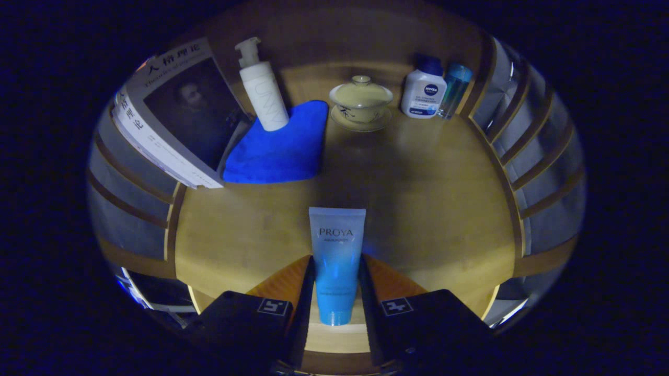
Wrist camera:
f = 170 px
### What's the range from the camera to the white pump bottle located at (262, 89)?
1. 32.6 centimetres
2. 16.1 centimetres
2

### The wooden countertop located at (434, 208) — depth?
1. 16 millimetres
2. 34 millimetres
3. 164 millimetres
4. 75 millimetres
3

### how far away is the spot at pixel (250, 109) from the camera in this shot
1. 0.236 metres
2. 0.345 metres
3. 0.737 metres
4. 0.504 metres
1

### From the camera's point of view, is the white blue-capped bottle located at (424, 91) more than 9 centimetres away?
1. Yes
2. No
1

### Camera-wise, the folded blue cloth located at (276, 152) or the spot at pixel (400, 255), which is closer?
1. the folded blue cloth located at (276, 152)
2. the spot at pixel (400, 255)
2

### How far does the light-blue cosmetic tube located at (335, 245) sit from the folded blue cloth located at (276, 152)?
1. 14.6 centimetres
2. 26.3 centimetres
1

